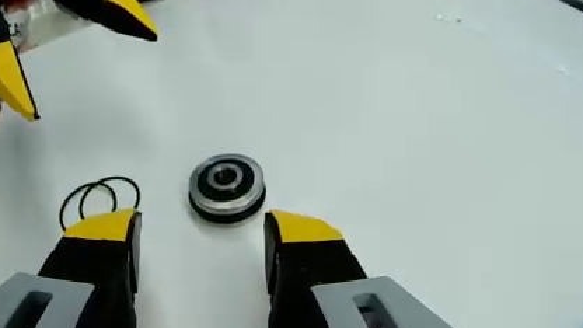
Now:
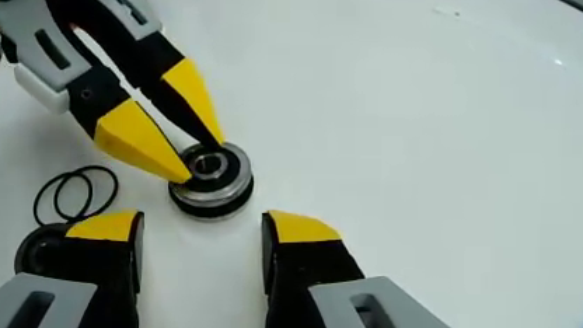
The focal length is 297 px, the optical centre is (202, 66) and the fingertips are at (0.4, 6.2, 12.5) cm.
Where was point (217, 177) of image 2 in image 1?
[234, 188]
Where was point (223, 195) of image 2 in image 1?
[238, 204]
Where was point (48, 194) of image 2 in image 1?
[72, 204]
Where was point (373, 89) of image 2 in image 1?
[376, 98]
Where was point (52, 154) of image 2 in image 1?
[73, 165]
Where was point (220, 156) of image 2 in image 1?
[236, 168]
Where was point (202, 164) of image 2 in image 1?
[219, 176]
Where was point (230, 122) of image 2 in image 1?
[242, 132]
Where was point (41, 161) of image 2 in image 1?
[63, 172]
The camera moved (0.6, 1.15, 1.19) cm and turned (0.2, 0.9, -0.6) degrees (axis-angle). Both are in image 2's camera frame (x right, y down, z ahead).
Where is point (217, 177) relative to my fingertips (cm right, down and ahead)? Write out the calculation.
Same point in image 1: (234, 188)
Lens distortion: too large to triangulate
Depth ≈ 13.1 cm
Right of the camera ≈ 0.7 cm
Down from the camera ≈ 5.1 cm
Offset = (right, down, depth) - fingertips = (0.7, 5.1, 13.1) - (0.4, 6.2, 12.5) = (0.3, -1.1, 0.6) cm
Between the fingers? maybe
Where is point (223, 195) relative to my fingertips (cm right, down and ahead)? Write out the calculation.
Same point in image 1: (238, 204)
Lens distortion: too large to triangulate
Depth ≈ 12.4 cm
Right of the camera ≈ 0.9 cm
Down from the camera ≈ 5.8 cm
Offset = (right, down, depth) - fingertips = (0.9, 5.8, 12.4) - (0.4, 6.2, 12.5) = (0.5, -0.4, -0.1) cm
Between the fingers? yes
